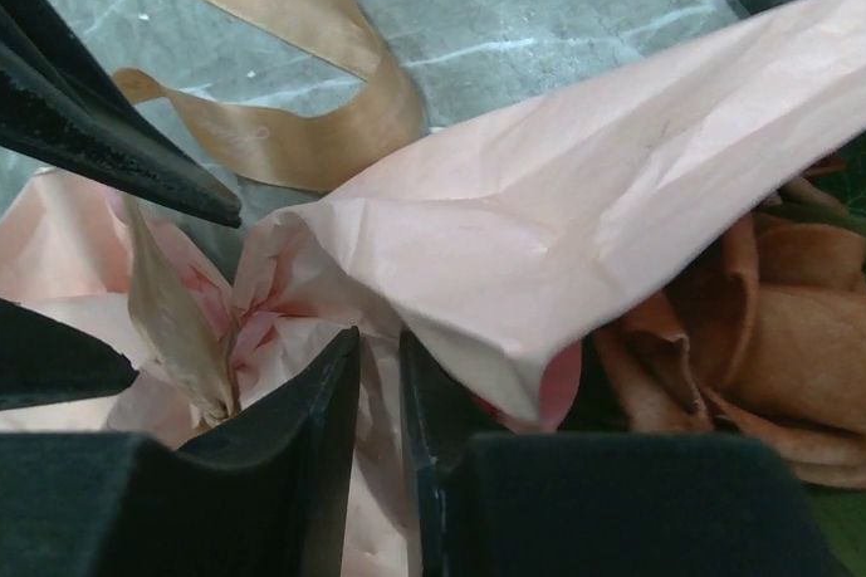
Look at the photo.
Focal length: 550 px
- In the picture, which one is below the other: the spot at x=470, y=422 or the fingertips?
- The spot at x=470, y=422
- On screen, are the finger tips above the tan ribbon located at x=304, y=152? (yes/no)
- No
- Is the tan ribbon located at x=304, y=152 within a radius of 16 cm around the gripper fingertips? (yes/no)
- Yes
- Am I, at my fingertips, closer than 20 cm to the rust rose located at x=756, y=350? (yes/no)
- Yes
